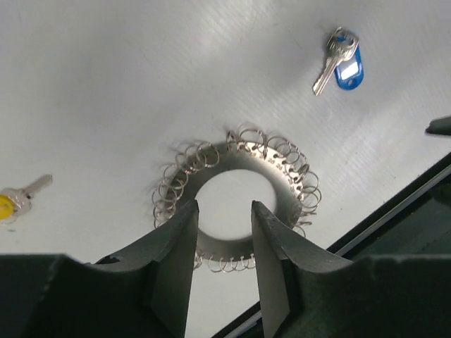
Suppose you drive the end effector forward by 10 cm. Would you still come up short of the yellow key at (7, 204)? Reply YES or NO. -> NO
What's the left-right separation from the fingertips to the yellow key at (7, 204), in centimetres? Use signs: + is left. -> 19
